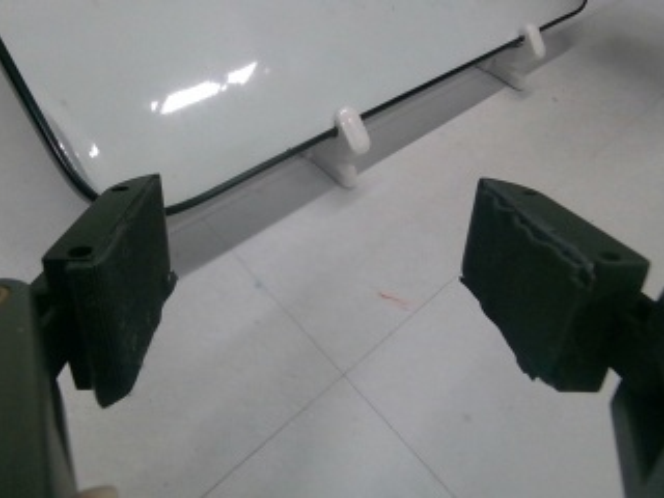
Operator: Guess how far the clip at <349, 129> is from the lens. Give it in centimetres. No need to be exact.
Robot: 21 centimetres
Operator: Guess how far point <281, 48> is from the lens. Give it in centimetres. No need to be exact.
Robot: 19 centimetres
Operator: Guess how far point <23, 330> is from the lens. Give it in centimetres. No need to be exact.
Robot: 6 centimetres
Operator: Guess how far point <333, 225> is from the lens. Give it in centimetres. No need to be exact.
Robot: 22 centimetres
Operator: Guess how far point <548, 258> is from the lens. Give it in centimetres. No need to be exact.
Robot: 9 centimetres
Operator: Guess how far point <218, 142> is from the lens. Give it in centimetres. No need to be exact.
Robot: 17 centimetres
